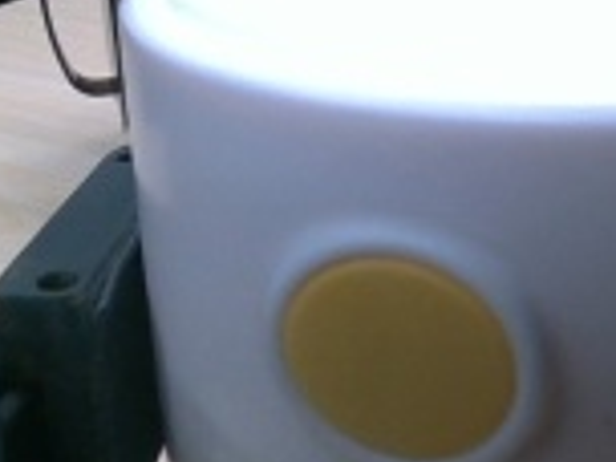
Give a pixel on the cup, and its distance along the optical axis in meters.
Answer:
(504,257), 0.056 meters

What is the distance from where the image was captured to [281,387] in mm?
68

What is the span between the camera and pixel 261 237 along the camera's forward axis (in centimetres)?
6.3

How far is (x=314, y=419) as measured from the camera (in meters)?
0.067

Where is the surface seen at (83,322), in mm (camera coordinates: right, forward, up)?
(-18, 74, -7)

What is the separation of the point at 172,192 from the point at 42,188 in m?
0.352

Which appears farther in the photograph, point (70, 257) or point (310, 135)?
point (70, 257)

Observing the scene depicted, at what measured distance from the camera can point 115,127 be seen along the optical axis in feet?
1.504

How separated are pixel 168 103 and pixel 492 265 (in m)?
0.026

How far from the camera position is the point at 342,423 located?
66 millimetres

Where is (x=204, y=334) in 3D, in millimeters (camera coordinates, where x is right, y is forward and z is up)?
(-8, 72, -8)

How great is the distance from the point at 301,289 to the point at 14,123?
435mm

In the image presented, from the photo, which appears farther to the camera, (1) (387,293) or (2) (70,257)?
(2) (70,257)

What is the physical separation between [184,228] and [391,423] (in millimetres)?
21

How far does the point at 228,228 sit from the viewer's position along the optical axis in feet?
0.213

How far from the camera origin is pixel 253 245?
0.064 metres

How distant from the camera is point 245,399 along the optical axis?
0.232 feet
